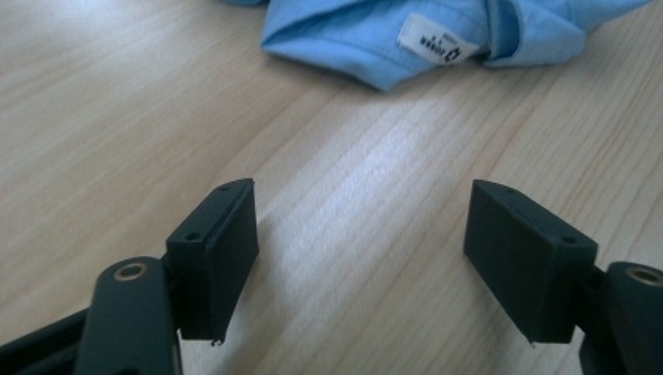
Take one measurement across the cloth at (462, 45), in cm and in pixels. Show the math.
Actual span ~ 12.6 cm
Edges: (261, 45), (584, 45)
Span in pixels = 584 - 261 = 323 px
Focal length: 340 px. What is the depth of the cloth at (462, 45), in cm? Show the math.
Depth = focal length * actual span / span in pixels = 340 * 12.6 / 323 = 13.3 cm
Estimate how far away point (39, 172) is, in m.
0.12
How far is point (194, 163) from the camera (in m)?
0.12
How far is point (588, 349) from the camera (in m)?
0.06
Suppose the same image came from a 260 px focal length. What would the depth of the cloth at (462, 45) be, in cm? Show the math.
Depth = focal length * actual span / span in pixels = 260 * 12.6 / 323 = 10.1 cm
